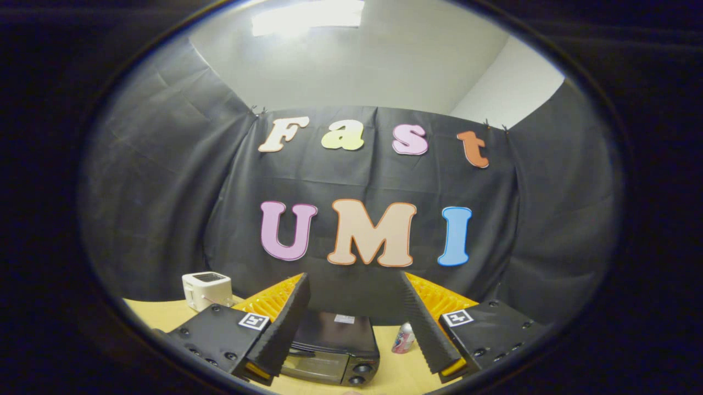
<question>Which one is less deep in the scene, the surface at (433,259) or the surface at (347,121)?</question>
<answer>the surface at (433,259)</answer>
<question>So how far is the surface at (347,121) from the surface at (453,101)? Roughly is fine. Write numbers in words.</question>
<answer>seventy-seven inches</answer>
<question>What's the z-distance of the surface at (428,89) from the camera? Roughly is fine. Write numbers in words.</question>
<answer>sixty-seven inches</answer>
<question>Looking at this photo, what's the depth of the surface at (278,274)? Roughly is fine. Write numbers in words.</question>
<answer>twenty-seven inches</answer>
<question>Depth-wise, which is further back, the surface at (317,141) or the surface at (425,95)?</question>
<answer>the surface at (425,95)</answer>
<question>Quick one: depth of the surface at (453,101)? Roughly is fine. Write numbers in words.</question>
<answer>seventy-one inches</answer>
<question>Measure how far the surface at (317,141) and the surface at (278,274) are from each other. Roughly is fine. Write numbers in words.</question>
<answer>thirty-one inches</answer>
